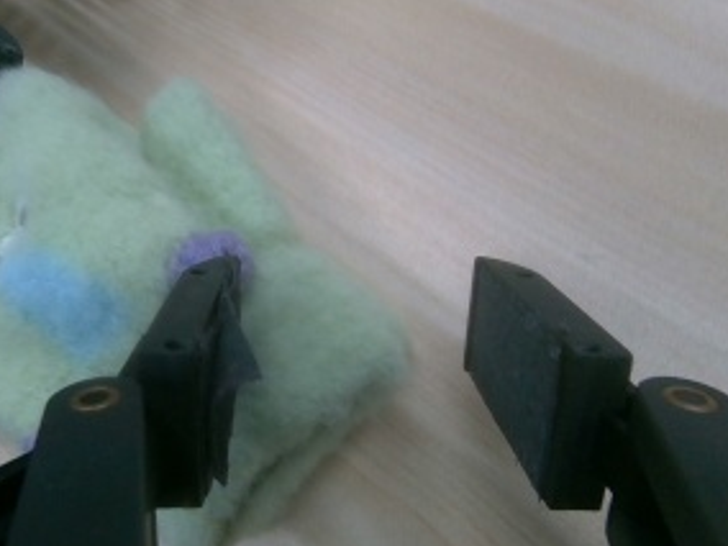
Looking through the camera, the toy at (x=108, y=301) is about 94mm away.
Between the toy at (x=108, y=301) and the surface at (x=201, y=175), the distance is 53mm.
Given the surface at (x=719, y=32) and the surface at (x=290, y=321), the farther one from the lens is the surface at (x=719, y=32).
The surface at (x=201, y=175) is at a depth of 138mm.
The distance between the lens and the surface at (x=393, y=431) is 128mm.
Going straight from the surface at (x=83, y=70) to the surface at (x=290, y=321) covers 135mm.
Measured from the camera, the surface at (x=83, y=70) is 185mm away.
